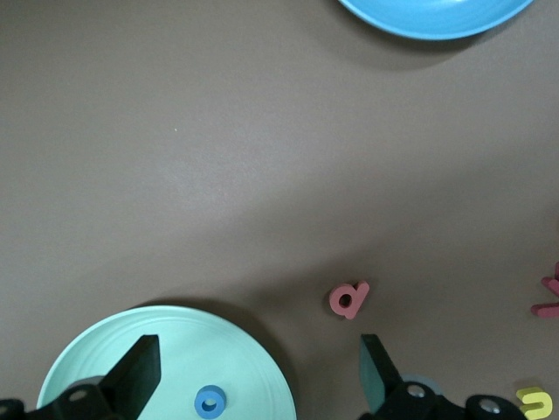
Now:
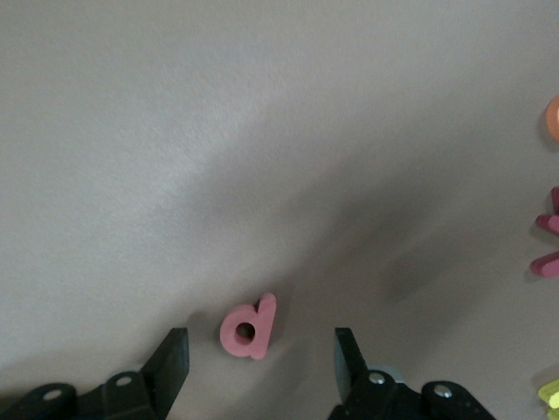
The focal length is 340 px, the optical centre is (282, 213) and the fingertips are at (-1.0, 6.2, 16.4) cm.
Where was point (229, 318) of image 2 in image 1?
[338, 289]
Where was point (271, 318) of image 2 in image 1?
[363, 296]
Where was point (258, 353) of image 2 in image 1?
[350, 315]
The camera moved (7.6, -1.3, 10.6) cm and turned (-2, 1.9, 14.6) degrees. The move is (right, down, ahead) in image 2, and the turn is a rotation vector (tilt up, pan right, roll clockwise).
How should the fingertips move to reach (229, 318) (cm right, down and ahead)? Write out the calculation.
Match in image 1: (338, 289)
Lens distortion: small
Corrected for the turn = (338, 289) rotated by (2, -1.9, -14.6) degrees = (342, 261)
Disparity in x = 342 - 229 = 113 px
Pixels from centre = 342 - 282 = 60 px
Depth = (focal length × move right - pixels from centre × move ahead) / disparity = (340 × 7.6 - 60 × 10.6) / 113 = (2584 - 636) / 113 = 1948 / 113 = 17.2 cm
Right of the camera = (x - centre x) × depth / focal length = (229 - 282) × 17.2 / 340 = -2.7 cm
Down from the camera = (y - centre y) × depth / focal length = (318 - 213) × 17.2 / 340 = 5.3 cm
From the fingertips = (right, down, depth) - fingertips = (-2.7, 5.3, 17.2) - (-1.0, 6.2, 16.4) = (-1.7, -0.9, 0.8) cm
Between the fingers? maybe
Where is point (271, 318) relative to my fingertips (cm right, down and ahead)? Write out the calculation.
Match in image 1: (363, 296)
Lens distortion: small
Corrected for the turn = (363, 296) rotated by (2, -1.9, -14.6) degrees = (367, 262)
Disparity in x = 367 - 271 = 96 px
Pixels from centre = 367 - 282 = 85 px
Depth = (focal length × move right - pixels from centre × move ahead) / disparity = (340 × 7.6 - 85 × 10.6) / 96 = (2584 - 901) / 96 = 1683 / 96 = 17.5 cm
Right of the camera = (x - centre x) × depth / focal length = (271 - 282) × 17.5 / 340 = -0.6 cm
Down from the camera = (y - centre y) × depth / focal length = (318 - 213) × 17.5 / 340 = 5.4 cm
From the fingertips = (right, down, depth) - fingertips = (-0.6, 5.4, 17.5) - (-1.0, 6.2, 16.4) = (0.4, -0.8, 1.1) cm
Between the fingers? maybe
